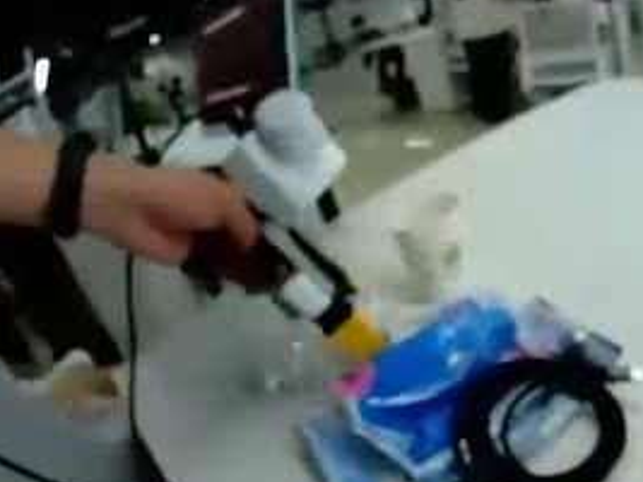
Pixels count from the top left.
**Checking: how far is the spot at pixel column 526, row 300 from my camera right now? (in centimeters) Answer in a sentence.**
The spot at pixel column 526, row 300 appears at a camera distance of 40.3 centimeters.

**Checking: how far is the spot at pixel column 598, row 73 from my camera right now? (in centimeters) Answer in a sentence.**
The spot at pixel column 598, row 73 appears at a camera distance of 251.7 centimeters.

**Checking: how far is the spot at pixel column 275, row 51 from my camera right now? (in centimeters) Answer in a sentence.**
The spot at pixel column 275, row 51 appears at a camera distance of 61.4 centimeters.

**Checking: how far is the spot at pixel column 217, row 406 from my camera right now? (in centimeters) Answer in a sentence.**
The spot at pixel column 217, row 406 appears at a camera distance of 43.5 centimeters.

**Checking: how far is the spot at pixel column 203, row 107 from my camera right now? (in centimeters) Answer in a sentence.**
The spot at pixel column 203, row 107 appears at a camera distance of 86.4 centimeters.

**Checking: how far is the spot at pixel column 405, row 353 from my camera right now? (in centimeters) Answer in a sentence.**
The spot at pixel column 405, row 353 appears at a camera distance of 35.4 centimeters.

